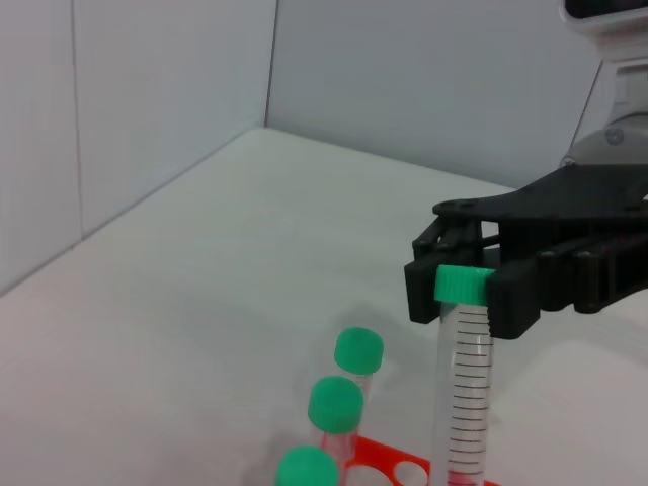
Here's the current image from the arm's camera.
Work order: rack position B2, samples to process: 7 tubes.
How far does the camera sit from the spot at pixel [48, 404]?
363 mm

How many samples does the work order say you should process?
The work order says to process 7 tubes.

Looking from the camera, how much further away is the spot at pixel [28, 84] than the cap at [465, 285]?
202 mm

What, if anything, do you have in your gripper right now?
I'm holding a clear tube with a green cap.

Not the pixel distance, the real one: how far is the spot at pixel [172, 351] from the cap at [465, 285]?
271 mm

What's the distance from my viewpoint to the spot at pixel [55, 353]?
399 mm

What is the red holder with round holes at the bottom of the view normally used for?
It is normally used to keep tubes standing upright.

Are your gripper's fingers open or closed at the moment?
They are closed around an object.

